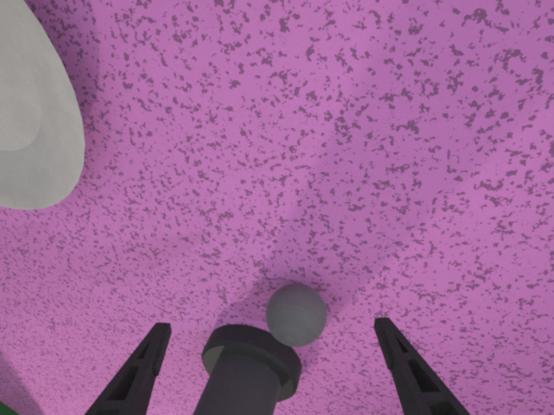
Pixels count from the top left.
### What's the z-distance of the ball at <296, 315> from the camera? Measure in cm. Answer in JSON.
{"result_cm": 25.4}

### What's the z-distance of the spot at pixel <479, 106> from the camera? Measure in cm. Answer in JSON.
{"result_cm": 18.2}

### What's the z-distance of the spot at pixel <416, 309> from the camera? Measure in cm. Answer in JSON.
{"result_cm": 26.9}

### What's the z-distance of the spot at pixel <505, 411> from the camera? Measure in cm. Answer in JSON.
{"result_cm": 30.6}

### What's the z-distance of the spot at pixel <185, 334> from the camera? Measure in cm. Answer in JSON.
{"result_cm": 37.3}

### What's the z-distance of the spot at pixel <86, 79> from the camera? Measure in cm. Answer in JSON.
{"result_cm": 23.5}

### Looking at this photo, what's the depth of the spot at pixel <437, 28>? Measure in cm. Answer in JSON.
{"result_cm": 16.9}

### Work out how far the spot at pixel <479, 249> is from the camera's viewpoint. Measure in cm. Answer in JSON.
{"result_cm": 22.7}

